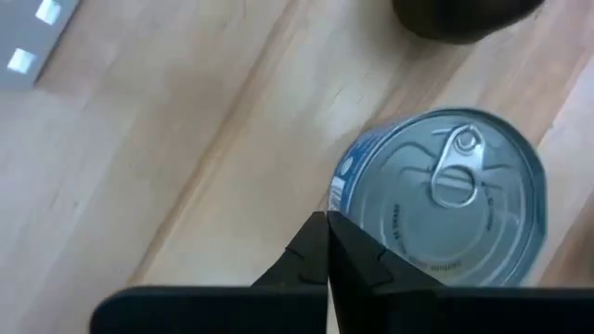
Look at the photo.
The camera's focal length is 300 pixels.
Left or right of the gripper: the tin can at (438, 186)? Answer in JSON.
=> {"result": "right"}
